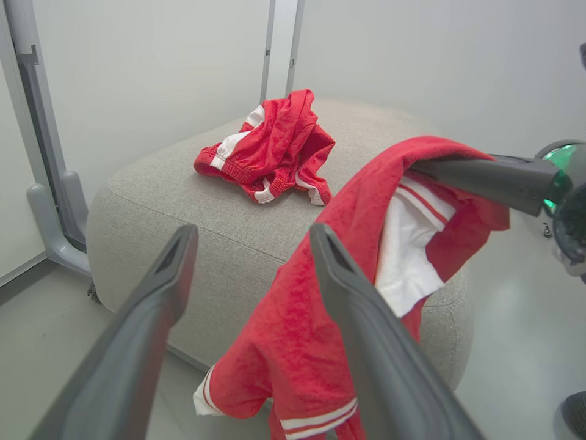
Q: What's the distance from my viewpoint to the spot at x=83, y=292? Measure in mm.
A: Roughly 639 millimeters
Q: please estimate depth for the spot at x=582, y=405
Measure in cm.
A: Roughly 58.8 centimeters
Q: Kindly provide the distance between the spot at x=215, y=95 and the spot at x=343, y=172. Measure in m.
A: Roughly 0.802 meters
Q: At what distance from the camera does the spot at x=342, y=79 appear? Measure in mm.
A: Roughly 1304 millimeters
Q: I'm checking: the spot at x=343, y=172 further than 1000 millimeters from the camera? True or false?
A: False
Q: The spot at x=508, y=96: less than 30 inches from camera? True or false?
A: False
